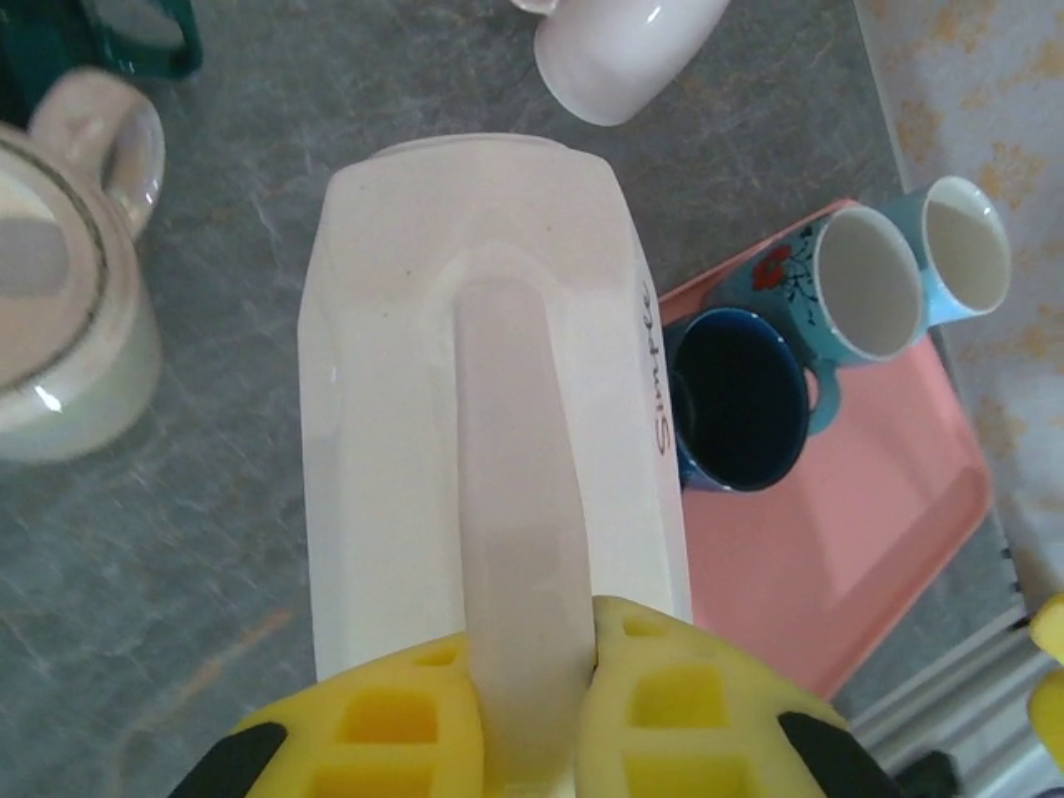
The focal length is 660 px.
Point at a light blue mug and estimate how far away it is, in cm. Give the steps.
Location: (837, 283)
Edges: (780, 238), (879, 361)
Size in the image = √((879 − 780)² + (361 − 238)²) = 158 px
Real size ≈ 8.0 cm
Depth = focal length × real size ÷ size in the image = 660 × 8.0 ÷ 158 = 33.4 cm
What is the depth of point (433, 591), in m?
0.110
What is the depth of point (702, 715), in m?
0.069
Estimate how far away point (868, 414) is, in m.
0.473
